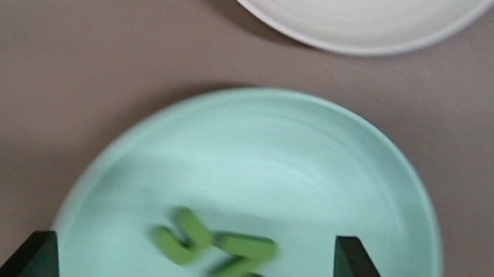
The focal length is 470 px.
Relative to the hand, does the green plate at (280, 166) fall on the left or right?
Right
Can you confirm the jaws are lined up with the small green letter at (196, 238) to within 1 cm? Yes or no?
No
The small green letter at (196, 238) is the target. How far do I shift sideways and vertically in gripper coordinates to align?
Left 5 mm and down 24 mm
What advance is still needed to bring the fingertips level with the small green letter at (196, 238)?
69 mm
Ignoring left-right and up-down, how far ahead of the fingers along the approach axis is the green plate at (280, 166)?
82 mm
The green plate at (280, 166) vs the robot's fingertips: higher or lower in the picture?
Higher
